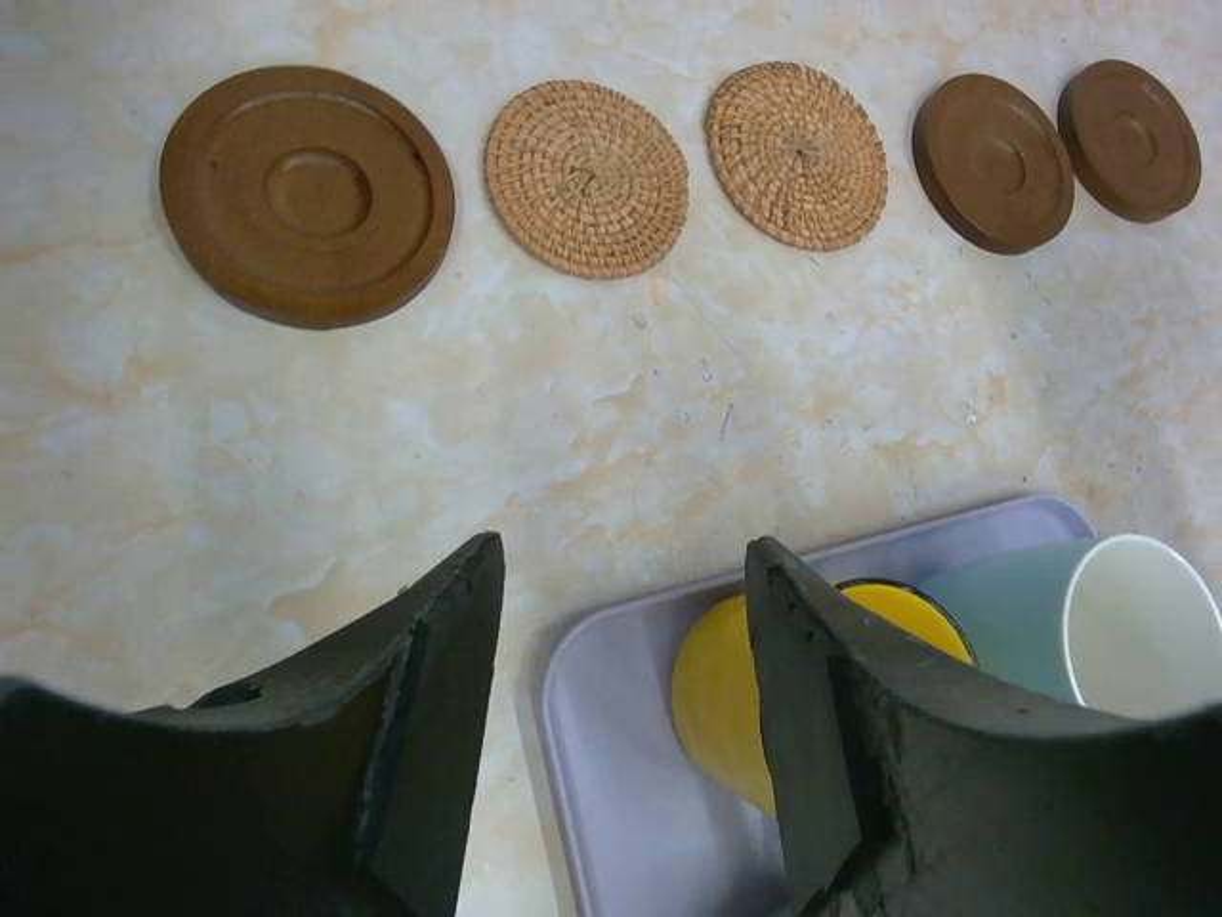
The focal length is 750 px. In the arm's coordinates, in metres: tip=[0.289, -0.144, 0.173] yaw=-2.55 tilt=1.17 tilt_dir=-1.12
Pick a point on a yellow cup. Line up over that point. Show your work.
Yellow cup: pixel (715, 692)
Going straight down, the gripper lands at: (505, 610)
Error right in the image ≈ 0.068 m
Error up in the image ≈ -0.030 m
Image right, in the arm's axes = (cos(yaw), sin(yaw)) = (cos(-2.55), sin(-2.55)) = (-0.830, -0.558)
Image up, in the arm's axes = (-sin(yaw), cos(yaw)) = (0.558, -0.830)
Move = error right · image right + error up · image up = 0.068 · (-0.830, -0.558) + (-0.030) · (0.558, -0.830) = (-0.073, -0.013) m
New position = tip + move = (0.289, -0.144) + (-0.073, -0.013) = (0.216, -0.157) m
Length of the move = √((-0.073)² + (-0.013)²) = 0.074 m
Already lined up (within 0.02 m)? 0.074 ≥ 0.02, so no
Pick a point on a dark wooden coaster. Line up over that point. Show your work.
Dark wooden coaster: pixel (308, 190)
Going straight down, the gripper lands at: (505, 610)
Error right in the image ≈ -0.089 m
Error up in the image ≈ 0.161 m
Image right, in the arm's axes = (cos(yaw), sin(yaw)) = (cos(-2.55), sin(-2.55)) = (-0.830, -0.558)
Image up, in the arm's axes = (-sin(yaw), cos(yaw)) = (0.558, -0.830)
Move = error right · image right + error up · image up = -0.089 · (-0.830, -0.558) + 0.161 · (0.558, -0.830) = (0.164, -0.084) m
New position = tip + move = (0.289, -0.144) + (0.164, -0.084) = (0.453, -0.228) m
Length of the move = √(0.164² + (-0.084)²) = 0.184 m
Already lined up (within 0.02 m)? 0.184 ≥ 0.02, so no
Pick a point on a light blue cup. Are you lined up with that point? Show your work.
Light blue cup: pixel (1093, 621)
Going straight down, the gripper lands at: (505, 610)
Error right in the image ≈ 0.234 m
Error up in the image ≈ -0.003 m
Image right, in the arm's axes = (cos(yaw), sin(yaw)) = (cos(-2.55), sin(-2.55)) = (-0.830, -0.558)
Image up, in the arm's axes = (-sin(yaw), cos(yaw)) = (0.558, -0.830)
Move = error right · image right + error up · image up = 0.234 · (-0.830, -0.558) + (-0.003) · (0.558, -0.830) = (-0.196, -0.128) m
New position = tip + move = (0.289, -0.144) + (-0.196, -0.128) = (0.093, -0.272) m
Length of the move = √((-0.196)² + (-0.128)²) = 0.234 m
Lined up (within 0.02 m)? 0.234 ≥ 0.02, so no
